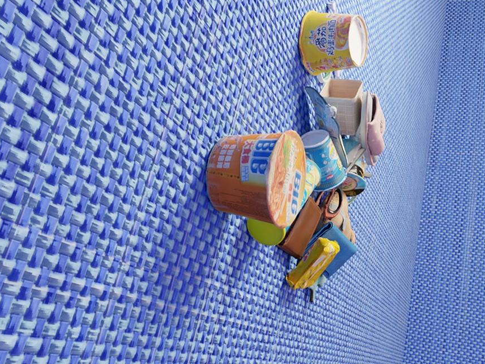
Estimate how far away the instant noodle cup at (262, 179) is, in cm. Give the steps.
Edges: (206, 179), (305, 179)
True span ≈ 15.3 cm
Span in pixels = 305 − 206 = 99 px
Focal length ≈ 520 px
Depth = focal length × true span / span in pixels = 520 × 15.3 / 99 = 80.4 cm
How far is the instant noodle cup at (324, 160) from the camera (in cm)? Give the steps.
Edges: (317, 129), (332, 189)
True span ≈ 13.3 cm
Span in pixels = √((332 − 317)² + (189 − 129)²) = 62 px
Depth = focal length × true span / span in pixels = 520 × 13.3 / 62 = 111.5 cm
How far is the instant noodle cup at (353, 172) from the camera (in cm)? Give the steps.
Edges: (353, 139), (350, 196)
True span ≈ 14.5 cm
Span in pixels = √((353 − 350)² + (196 − 139)²) = 57 px
Depth = focal length × true span / span in pixels = 520 × 14.5 / 57 = 132.3 cm
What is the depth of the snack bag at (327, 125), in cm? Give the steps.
Edges: (316, 90), (344, 167)
True span ≈ 18.4 cm
Span in pixels = √((344 − 316)² + (167 − 90)²) = 82 px
Depth = focal length × true span / span in pixels = 520 × 18.4 / 82 = 116.7 cm
